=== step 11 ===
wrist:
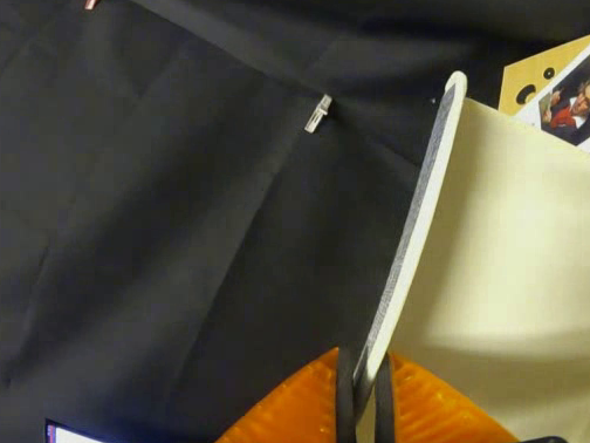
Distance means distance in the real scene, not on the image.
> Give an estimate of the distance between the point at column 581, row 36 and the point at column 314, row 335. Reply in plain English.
roughly 89.9 centimetres
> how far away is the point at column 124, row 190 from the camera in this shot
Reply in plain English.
Estimated at 75.5 centimetres.
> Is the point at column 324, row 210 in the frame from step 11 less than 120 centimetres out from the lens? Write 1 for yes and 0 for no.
1
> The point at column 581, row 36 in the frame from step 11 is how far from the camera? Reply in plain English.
Somewhere near 48.1 centimetres.
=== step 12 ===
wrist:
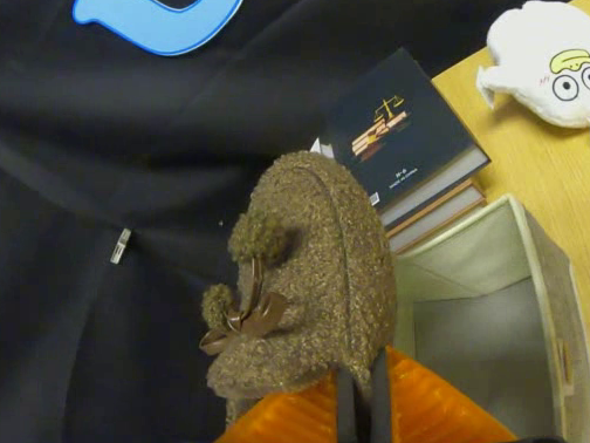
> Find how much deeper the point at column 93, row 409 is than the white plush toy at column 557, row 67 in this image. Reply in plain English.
Roughly 40.0 centimetres farther from the camera.
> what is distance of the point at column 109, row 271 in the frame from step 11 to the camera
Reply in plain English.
That's 72.2 centimetres.
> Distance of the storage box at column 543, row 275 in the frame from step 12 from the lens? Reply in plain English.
The storage box at column 543, row 275 in the frame from step 12 sits about 18.2 centimetres away.
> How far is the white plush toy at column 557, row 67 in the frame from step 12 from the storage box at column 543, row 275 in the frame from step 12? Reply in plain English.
About 28.1 centimetres apart.
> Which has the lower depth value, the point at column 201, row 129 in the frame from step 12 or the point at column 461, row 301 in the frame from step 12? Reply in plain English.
That's the point at column 461, row 301 in the frame from step 12.
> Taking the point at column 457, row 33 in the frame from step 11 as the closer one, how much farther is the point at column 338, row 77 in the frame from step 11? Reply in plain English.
20.8 centimetres more distance.
